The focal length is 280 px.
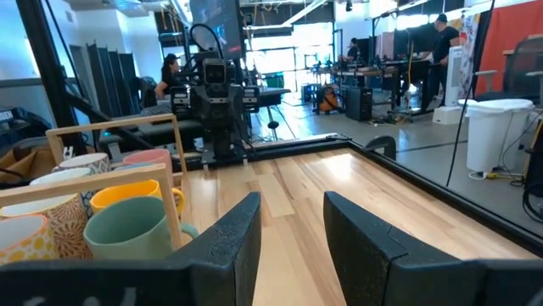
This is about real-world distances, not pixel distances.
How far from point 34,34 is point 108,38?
454.5 centimetres

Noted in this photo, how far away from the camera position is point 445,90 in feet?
13.92

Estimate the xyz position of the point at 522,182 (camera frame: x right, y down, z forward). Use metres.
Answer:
(2.280, 0.248, 2.485)

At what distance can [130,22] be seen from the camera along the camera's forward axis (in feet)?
14.60

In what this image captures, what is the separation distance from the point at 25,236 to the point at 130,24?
5.12 m

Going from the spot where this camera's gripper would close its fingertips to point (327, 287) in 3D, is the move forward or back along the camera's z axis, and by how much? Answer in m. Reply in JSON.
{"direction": "forward", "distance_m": 0.211}

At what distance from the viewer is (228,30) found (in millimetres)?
1118

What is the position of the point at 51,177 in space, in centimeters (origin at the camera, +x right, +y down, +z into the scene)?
(-36.0, 3.7, 45.1)

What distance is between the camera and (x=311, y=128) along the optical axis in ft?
15.02

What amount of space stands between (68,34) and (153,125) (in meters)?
4.29

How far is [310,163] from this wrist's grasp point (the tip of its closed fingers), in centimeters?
62.1

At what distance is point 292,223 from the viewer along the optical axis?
460 millimetres

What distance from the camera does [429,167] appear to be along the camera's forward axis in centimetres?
282.8

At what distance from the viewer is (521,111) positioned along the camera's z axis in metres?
2.60

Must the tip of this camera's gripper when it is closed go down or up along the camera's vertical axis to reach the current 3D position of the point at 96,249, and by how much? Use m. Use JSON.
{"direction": "down", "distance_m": 0.075}

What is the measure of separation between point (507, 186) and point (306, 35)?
157.53 inches

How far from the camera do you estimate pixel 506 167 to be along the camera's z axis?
8.994 feet

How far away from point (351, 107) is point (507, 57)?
7.288ft

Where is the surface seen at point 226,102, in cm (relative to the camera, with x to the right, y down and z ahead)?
(-9.2, -10.8, 57.5)

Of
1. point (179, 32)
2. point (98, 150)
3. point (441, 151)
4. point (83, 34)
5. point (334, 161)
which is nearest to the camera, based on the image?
point (334, 161)

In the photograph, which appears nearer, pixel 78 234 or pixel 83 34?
pixel 78 234

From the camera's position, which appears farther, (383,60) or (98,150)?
(383,60)

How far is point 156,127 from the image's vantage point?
3.242ft

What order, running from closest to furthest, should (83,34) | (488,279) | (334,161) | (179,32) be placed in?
(488,279) < (334,161) < (83,34) < (179,32)

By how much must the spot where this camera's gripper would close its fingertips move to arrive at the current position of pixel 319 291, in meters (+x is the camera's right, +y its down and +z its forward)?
(0.046, 0.137, 0.207)

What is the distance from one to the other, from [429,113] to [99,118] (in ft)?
17.47

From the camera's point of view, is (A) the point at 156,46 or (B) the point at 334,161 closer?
(B) the point at 334,161
